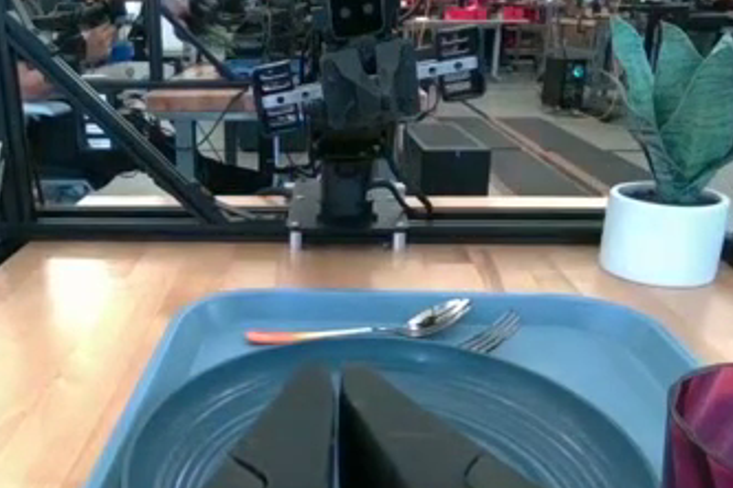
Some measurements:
[request] how much further does the gripper need to advance to be level with the spoon seen at (439, 315)
A. 39.3cm
B. 20.5cm
C. 75.5cm
[reply] A
[request] Lateral offset, tool tip to the spoon seen at (439, 315)?
A. 11.2cm right
B. 11.2cm left
[reply] A
